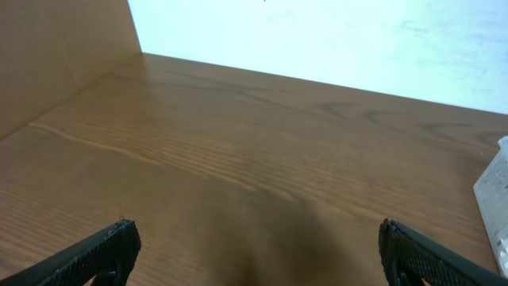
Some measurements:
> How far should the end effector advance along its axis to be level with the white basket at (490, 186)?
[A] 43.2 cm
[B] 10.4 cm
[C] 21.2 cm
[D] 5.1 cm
C
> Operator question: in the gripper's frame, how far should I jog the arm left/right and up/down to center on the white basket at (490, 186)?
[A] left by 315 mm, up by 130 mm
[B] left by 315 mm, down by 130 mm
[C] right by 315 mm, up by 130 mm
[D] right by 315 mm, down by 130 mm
D
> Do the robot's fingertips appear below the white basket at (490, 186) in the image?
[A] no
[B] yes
B
